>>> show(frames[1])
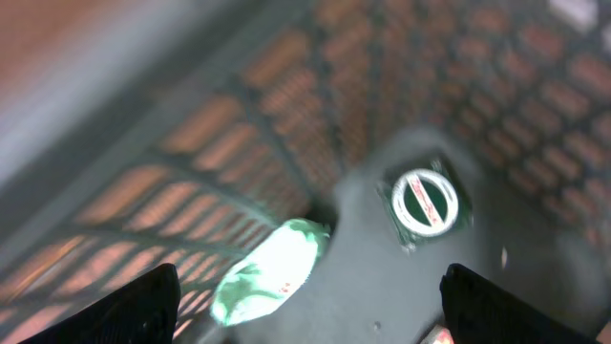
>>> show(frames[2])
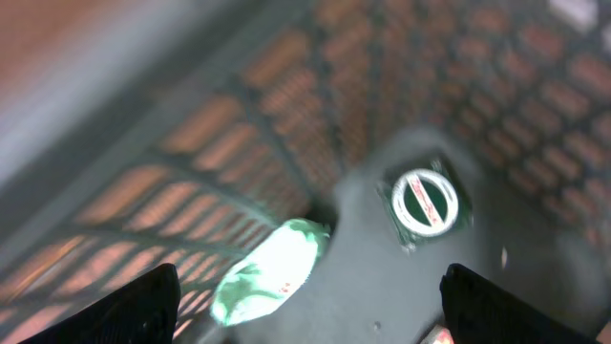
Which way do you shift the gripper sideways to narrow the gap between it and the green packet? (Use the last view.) right
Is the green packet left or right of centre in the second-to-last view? right
